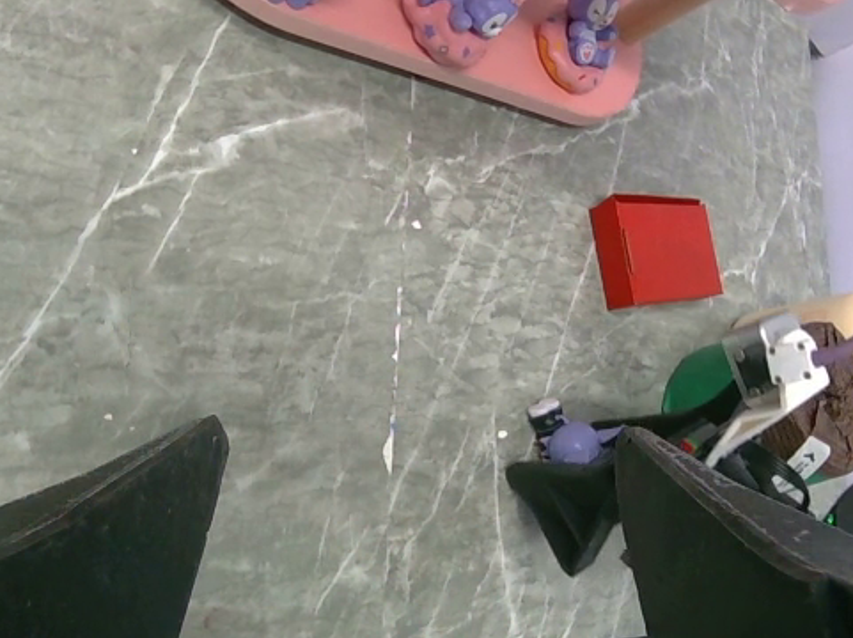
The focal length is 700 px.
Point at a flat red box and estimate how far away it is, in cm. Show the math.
Position in the image: (657, 250)
Edge pixels: (646, 196), (665, 304)
Span in pixels = √((665 - 646)² + (304 - 196)²) = 110 px
True span ≈ 8.7 cm
Distance from the camera = focal length · true span / span in pixels = 700 · 8.7 / 110 = 55.4 cm
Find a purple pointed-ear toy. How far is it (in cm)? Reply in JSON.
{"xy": [568, 442], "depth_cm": 44.7}
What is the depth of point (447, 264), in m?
0.438
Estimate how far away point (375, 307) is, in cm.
40.0
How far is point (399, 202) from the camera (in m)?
0.422
